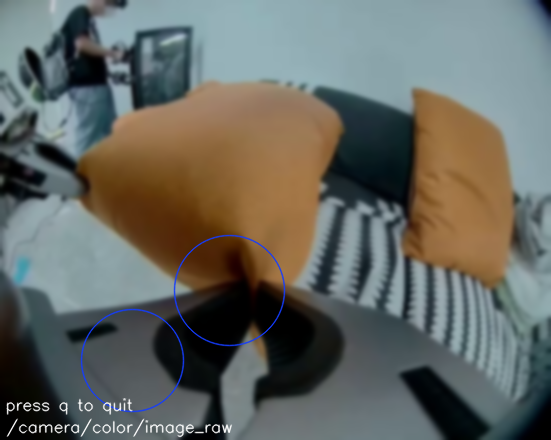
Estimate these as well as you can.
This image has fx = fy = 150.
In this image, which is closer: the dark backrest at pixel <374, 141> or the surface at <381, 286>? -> surface at <381, 286>
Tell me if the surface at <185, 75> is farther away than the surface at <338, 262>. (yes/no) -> Yes.
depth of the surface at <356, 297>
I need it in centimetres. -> 21.1
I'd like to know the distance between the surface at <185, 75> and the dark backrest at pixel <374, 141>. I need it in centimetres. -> 118.0
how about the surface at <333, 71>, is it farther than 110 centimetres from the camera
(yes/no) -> No.
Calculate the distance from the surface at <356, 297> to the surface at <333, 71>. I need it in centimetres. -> 74.7
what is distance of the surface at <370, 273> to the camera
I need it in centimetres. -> 24.7
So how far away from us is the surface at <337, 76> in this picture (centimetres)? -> 45.1
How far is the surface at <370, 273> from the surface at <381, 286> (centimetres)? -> 2.9
